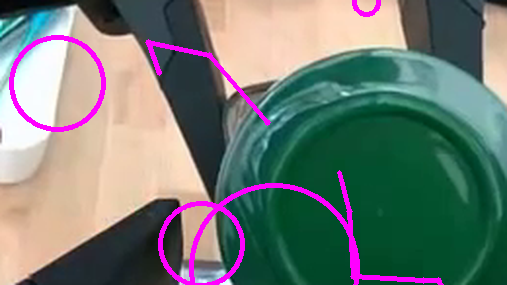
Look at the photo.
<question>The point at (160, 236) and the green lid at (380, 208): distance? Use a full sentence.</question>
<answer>Taking depth into account, the point at (160, 236) and the green lid at (380, 208) are 0.032 meters apart.</answer>
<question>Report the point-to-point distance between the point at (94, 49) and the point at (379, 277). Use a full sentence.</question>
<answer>The distance separating the point at (94, 49) and the point at (379, 277) is roughly 0.491 meters.</answer>
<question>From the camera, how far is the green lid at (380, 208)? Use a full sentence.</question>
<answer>The z-distance from the camera to the green lid at (380, 208) is 0.084 meters.</answer>
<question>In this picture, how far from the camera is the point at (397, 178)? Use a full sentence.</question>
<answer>As far as I can tell, the point at (397, 178) is 0.083 meters from the camera.</answer>
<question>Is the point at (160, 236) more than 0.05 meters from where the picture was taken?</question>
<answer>yes</answer>
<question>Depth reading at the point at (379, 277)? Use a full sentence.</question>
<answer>The estimated depth of the point at (379, 277) from the camera is 0.085 meters.</answer>
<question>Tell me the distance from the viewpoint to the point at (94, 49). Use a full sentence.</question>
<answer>The depth of the point at (94, 49) is 0.541 meters.</answer>
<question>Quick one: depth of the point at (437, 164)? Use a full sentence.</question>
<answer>The estimated depth of the point at (437, 164) from the camera is 0.083 meters.</answer>
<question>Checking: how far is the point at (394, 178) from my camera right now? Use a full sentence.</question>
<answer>The point at (394, 178) is at a depth of 0.083 meters.</answer>
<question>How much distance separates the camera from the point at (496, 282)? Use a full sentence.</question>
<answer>Seen from the camera, the point at (496, 282) lies at a depth of 0.084 meters.</answer>
